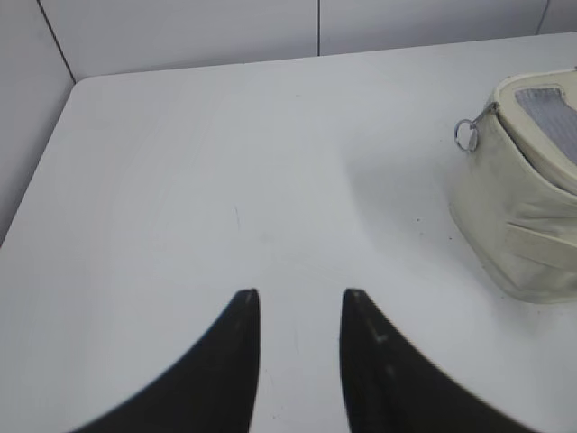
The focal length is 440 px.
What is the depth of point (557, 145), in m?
0.33
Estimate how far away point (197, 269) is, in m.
0.44
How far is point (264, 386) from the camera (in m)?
0.35
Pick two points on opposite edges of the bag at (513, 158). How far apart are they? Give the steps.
Actual size ≈ 19.0 cm
Endpoints: (513, 78), (513, 296)
Size in the image = 296 - 78 = 218 px
